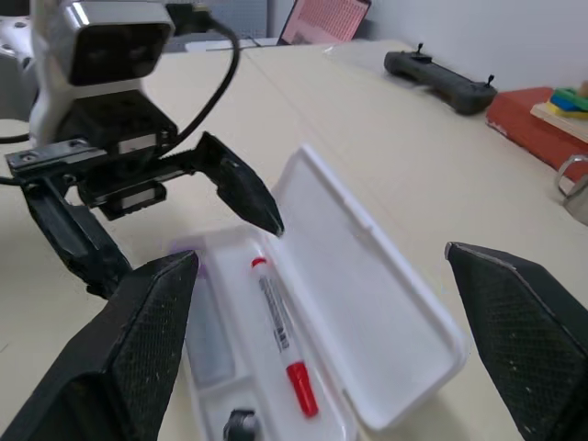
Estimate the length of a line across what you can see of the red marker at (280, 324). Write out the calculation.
Real span ≈ 12.7 cm
Endpoints: (258, 258), (312, 416)
Apparent span = √((312 - 258)² + (416 - 258)²) = 167 px
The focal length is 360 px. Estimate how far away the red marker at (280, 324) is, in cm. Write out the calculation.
Distance = focal length × real span / apparent span = 360 × 12.7 / 167 = 27.4 cm
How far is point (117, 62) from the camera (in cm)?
15.5
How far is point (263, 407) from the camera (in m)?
0.232
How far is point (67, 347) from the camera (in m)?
0.062
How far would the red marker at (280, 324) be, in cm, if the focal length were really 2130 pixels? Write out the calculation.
Distance = focal length × real span / apparent span = 2130 × 12.7 / 167 = 162.0 cm
